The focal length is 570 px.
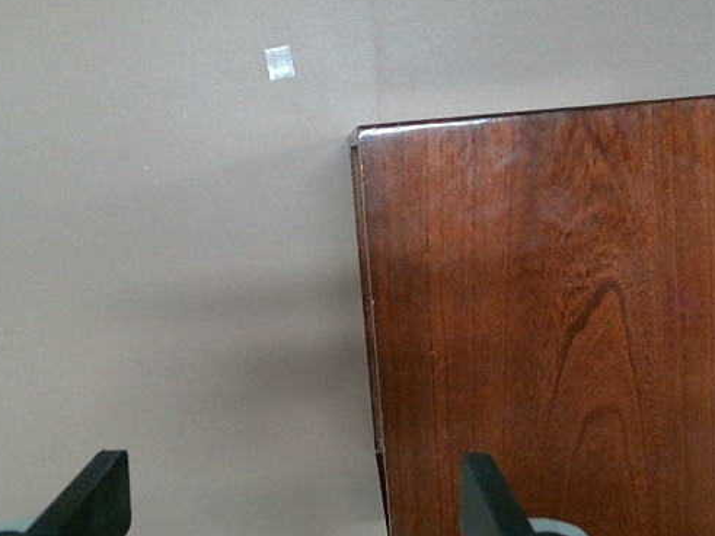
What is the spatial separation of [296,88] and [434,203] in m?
0.250

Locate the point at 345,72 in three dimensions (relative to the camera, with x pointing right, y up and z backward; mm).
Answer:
(-12, 190, -540)

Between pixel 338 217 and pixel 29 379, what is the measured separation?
0.369 metres

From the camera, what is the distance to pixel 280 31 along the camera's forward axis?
52.9 centimetres

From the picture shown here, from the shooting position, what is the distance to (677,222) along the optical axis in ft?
1.213

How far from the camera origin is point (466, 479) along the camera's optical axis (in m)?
0.146

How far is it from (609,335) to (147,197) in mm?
429

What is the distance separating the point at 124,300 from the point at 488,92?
1.384ft

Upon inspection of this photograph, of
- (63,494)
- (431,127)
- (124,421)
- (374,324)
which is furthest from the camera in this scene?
(124,421)

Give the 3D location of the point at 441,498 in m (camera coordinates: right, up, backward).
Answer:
(0.058, -0.160, -0.398)

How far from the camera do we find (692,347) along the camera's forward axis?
38.7cm

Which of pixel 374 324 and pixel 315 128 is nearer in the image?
pixel 374 324

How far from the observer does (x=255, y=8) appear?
20.61 inches

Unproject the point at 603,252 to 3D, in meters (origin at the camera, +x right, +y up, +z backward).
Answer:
(0.159, 0.010, -0.371)

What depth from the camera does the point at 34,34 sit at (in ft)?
1.692

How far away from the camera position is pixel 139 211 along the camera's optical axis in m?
0.554

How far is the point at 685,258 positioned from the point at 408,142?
0.646 feet

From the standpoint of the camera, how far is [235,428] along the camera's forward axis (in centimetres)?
60.4

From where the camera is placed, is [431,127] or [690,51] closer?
[431,127]

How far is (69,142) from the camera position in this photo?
0.537 meters

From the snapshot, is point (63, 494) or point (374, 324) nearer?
point (63, 494)

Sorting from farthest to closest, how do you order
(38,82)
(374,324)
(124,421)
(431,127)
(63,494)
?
(124,421), (38,82), (374,324), (431,127), (63,494)
